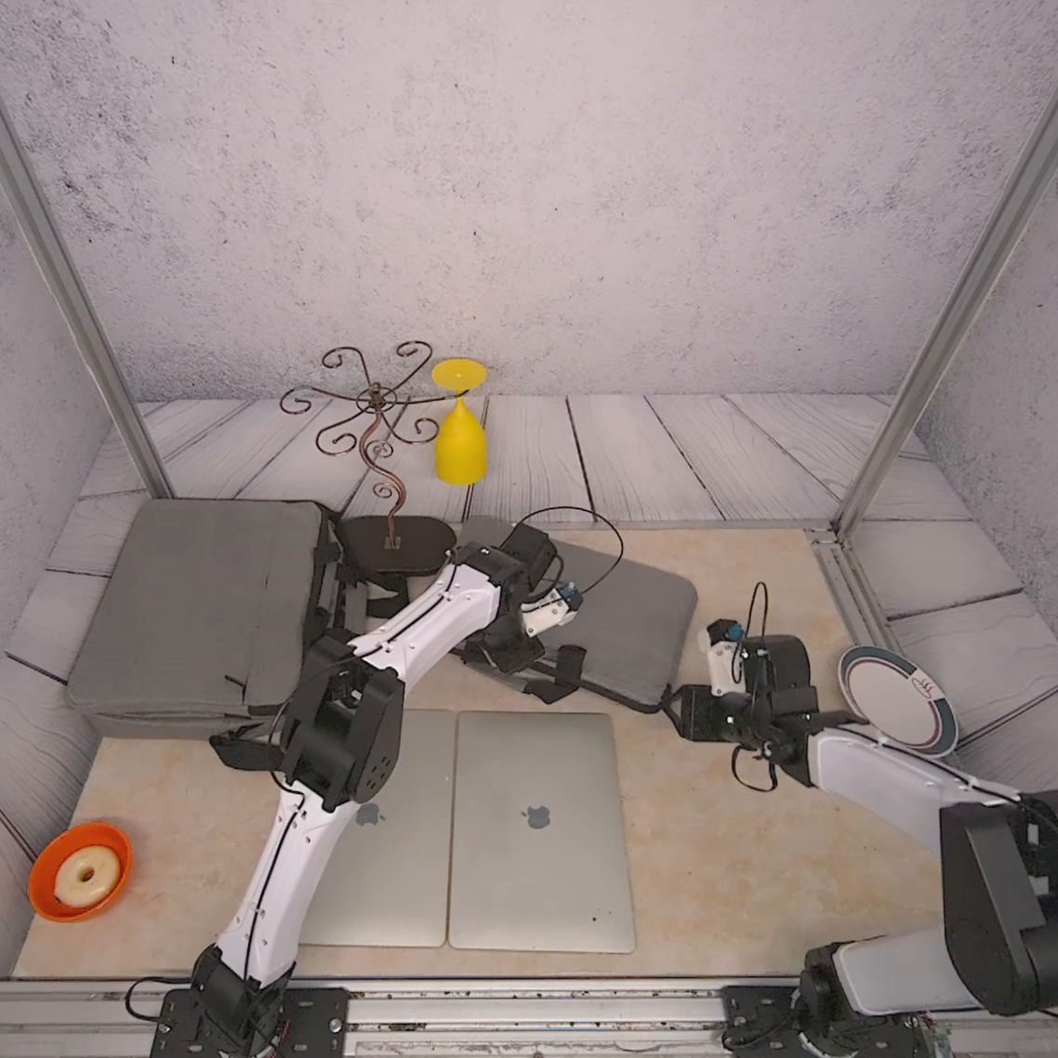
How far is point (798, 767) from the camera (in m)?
0.669
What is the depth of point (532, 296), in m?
0.961
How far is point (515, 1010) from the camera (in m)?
0.761
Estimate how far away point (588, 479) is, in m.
1.206
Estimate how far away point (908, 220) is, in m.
0.886
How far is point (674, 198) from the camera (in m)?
0.871
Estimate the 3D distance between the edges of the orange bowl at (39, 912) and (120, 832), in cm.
11.7
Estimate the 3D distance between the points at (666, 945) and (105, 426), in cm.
103.5
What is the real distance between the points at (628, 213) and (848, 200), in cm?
27.0
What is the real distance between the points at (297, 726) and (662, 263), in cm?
74.5
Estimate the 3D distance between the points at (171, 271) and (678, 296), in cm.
68.1
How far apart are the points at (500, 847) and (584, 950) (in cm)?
15.0
